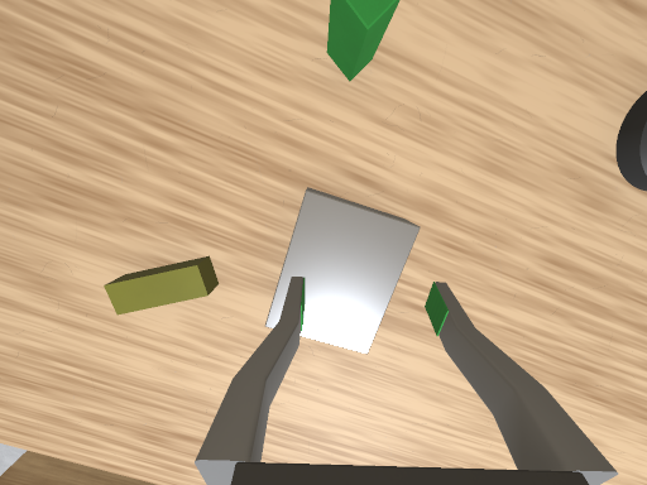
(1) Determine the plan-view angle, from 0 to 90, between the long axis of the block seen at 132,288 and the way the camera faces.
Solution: 82 degrees.
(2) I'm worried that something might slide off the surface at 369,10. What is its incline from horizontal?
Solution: 0 degrees.
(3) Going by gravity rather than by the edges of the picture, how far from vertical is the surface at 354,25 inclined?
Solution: 0 degrees.
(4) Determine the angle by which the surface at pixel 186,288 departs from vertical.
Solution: 90 degrees.
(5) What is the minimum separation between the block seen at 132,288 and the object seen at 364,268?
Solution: 5.1cm.
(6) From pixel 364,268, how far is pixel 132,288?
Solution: 18.4cm.
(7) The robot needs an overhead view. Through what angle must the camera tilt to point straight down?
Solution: 14 degrees.
